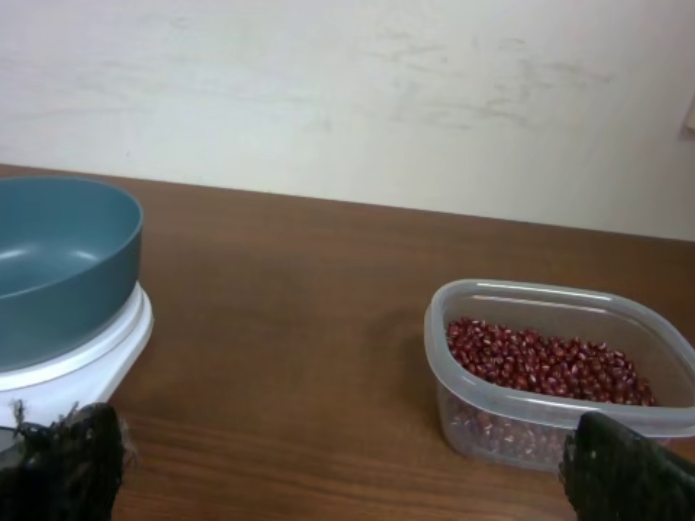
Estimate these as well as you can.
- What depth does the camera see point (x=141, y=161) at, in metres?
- 0.630 m
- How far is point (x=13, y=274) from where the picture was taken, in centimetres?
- 35.0 cm
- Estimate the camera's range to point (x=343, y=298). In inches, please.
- 17.0 in
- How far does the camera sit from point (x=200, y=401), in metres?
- 0.316 m
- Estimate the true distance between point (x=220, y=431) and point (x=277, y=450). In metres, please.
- 0.039 m
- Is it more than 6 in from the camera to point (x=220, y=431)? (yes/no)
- yes
